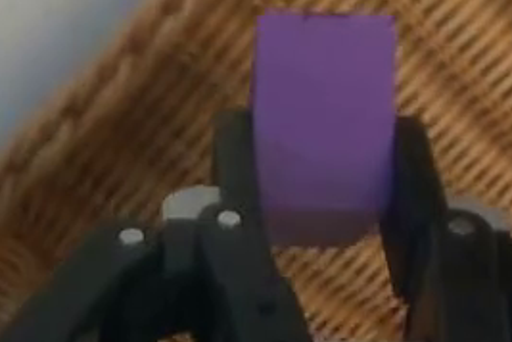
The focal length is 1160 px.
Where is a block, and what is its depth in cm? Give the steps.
Location: (323, 122)
Edge pixels: (254, 129), (394, 129)
Apparent size = 394 − 254 = 140 px
True size ≈ 2.6 cm
Distance = focal length × true size ÷ apparent size = 1160 × 2.6 ÷ 140 = 21.5 cm
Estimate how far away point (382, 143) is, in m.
0.215
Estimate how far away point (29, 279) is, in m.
0.388
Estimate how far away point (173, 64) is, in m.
0.350
